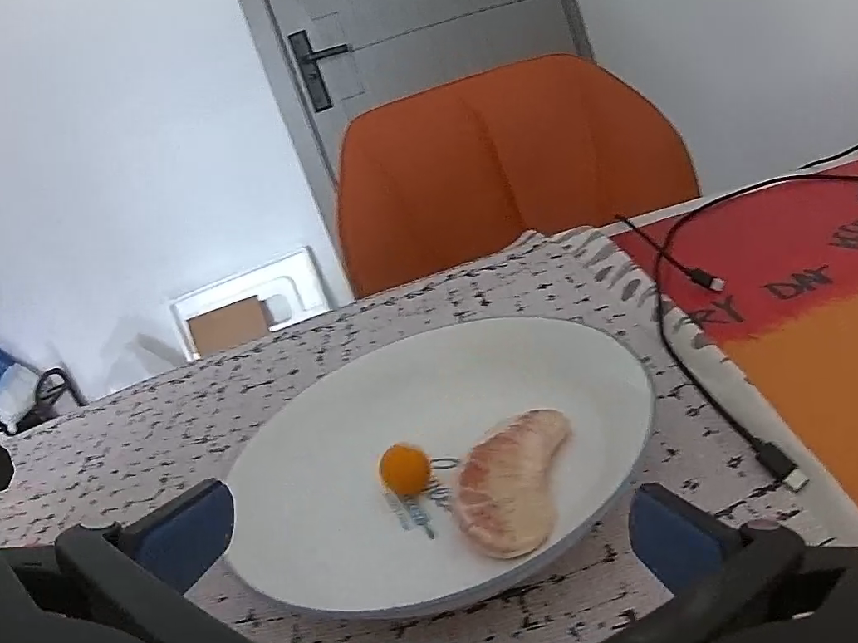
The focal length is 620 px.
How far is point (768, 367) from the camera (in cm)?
29.9
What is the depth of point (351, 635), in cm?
23.1
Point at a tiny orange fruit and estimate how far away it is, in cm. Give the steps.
Position in the image: (403, 470)
Edge pixels: (386, 451), (424, 488)
Apparent size = sqrt((424 - 386)^2 + (488 - 451)^2) = 53 px
Real size ≈ 2.5 cm
Depth = focal length * real size / apparent size = 620 * 2.5 / 53 = 29.2 cm
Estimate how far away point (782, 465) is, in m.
0.219
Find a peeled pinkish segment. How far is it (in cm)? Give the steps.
Position in the image: (504, 508)
Edge pixels: (459, 473), (549, 487)
Apparent size = sqrt((549 - 459)^2 + (487 - 473)^2) = 91 px
Real size ≈ 3.9 cm
Depth = focal length * real size / apparent size = 620 * 3.9 / 91 = 26.6 cm
